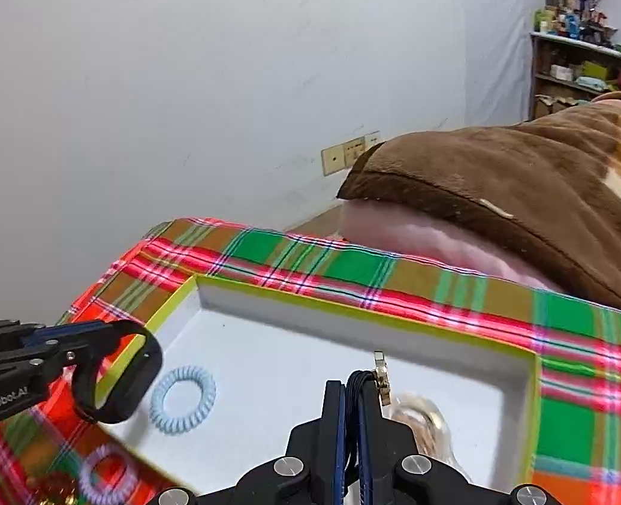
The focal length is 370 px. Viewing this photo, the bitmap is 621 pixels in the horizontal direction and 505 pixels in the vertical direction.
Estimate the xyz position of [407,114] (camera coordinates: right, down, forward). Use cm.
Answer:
(35.0, -52.7, 129.0)

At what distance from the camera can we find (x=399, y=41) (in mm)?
1117

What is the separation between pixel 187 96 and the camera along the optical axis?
2.714 feet

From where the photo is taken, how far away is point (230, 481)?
0.617ft

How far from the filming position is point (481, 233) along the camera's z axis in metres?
0.352

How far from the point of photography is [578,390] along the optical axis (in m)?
0.191

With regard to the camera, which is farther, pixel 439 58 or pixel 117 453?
pixel 439 58

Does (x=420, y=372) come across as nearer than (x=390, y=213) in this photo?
Yes

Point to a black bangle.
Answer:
(352, 417)

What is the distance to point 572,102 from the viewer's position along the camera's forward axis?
156.5 centimetres

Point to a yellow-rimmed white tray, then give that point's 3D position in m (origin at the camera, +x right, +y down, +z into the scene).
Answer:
[367,311], at (0.038, 0.039, 0.243)

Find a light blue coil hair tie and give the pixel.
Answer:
(184,398)

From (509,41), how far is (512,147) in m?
1.556

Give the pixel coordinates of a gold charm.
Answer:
(380,373)

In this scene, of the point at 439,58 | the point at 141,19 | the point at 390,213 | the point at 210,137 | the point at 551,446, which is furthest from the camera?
the point at 439,58

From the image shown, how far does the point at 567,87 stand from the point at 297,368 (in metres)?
2.232

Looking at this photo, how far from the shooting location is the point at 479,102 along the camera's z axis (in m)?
1.508

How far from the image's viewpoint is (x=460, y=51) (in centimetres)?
129.8

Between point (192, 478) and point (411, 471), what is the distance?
0.606 ft

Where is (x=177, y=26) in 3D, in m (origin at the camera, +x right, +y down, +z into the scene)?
(-0.328, -0.549, 0.723)

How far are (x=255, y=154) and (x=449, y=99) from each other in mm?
901

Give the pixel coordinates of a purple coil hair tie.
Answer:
(109, 477)
